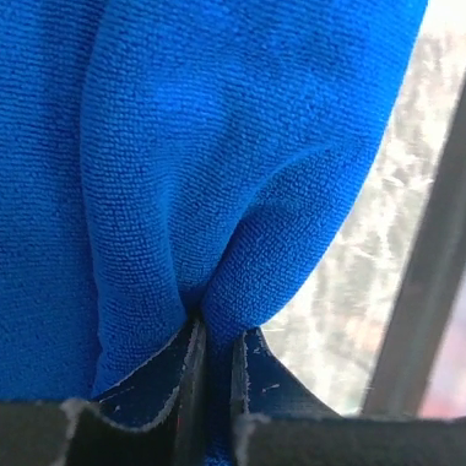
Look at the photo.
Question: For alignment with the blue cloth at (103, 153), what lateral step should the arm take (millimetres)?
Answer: Left by 24 mm.

